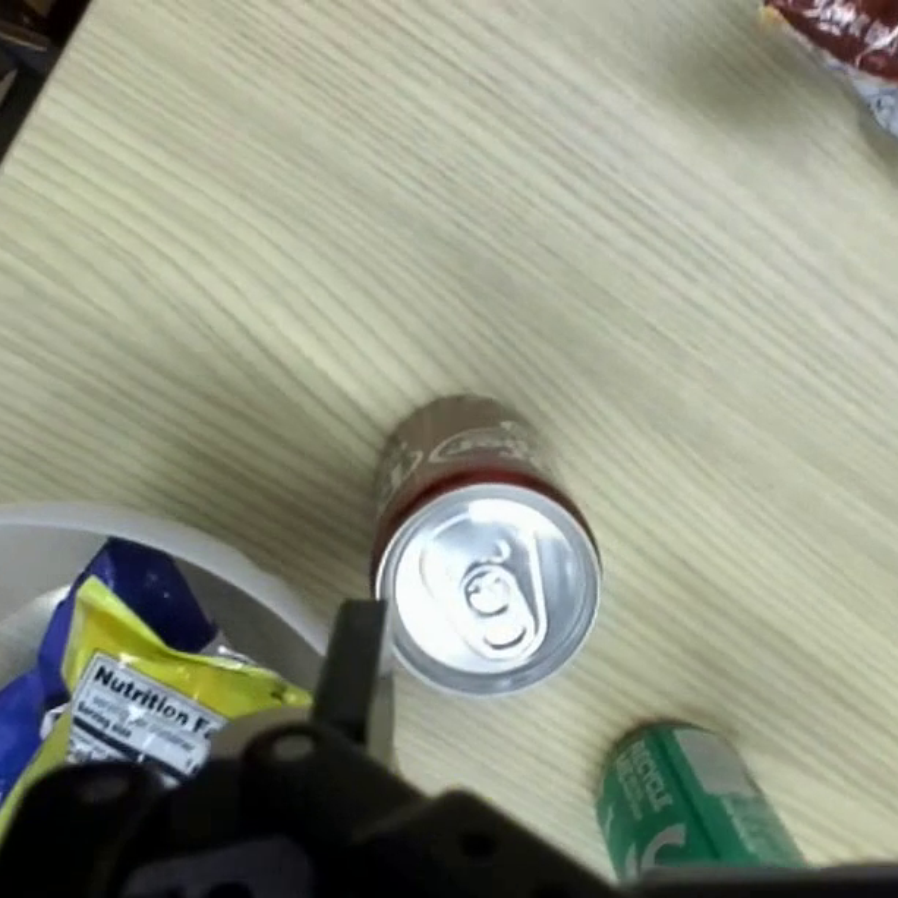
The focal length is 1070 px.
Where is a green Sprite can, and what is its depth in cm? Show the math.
Position in the image: (689, 807)
Edges: (596, 804), (761, 791)
Span in pixels = √((761 − 596)² + (804 − 791)²) = 166 px
Actual span ≈ 5.6 cm
Distance = focal length × actual span ÷ span in pixels = 1070 × 5.6 ÷ 166 = 36.1 cm
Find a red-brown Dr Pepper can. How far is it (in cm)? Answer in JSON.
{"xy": [491, 586], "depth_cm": 25.7}
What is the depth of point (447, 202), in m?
0.330
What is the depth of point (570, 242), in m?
0.336
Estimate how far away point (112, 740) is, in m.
0.260
